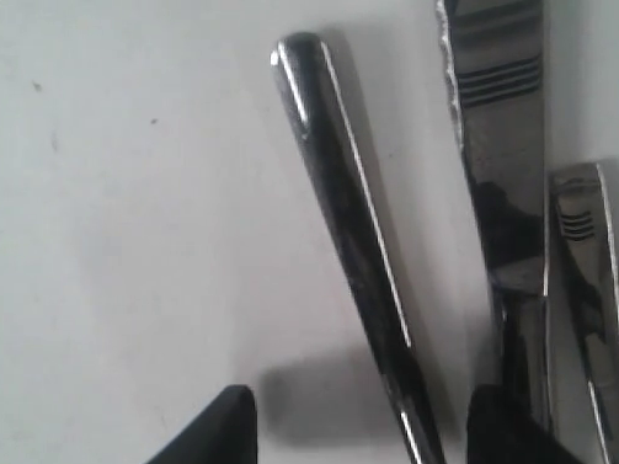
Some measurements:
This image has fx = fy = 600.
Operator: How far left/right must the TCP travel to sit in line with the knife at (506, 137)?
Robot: right 2.4 cm
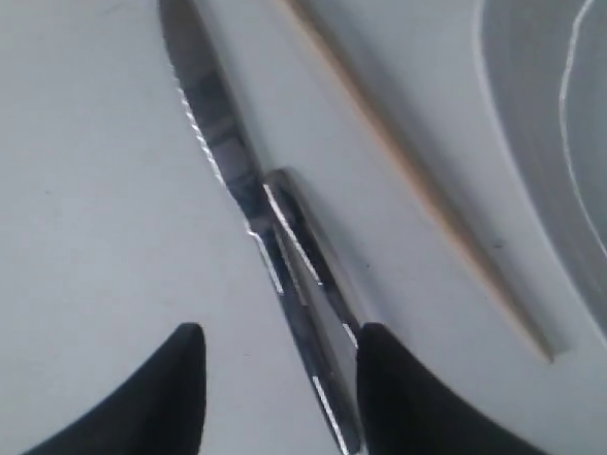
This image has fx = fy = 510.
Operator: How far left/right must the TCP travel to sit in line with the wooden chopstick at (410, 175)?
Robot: right 5.1 cm
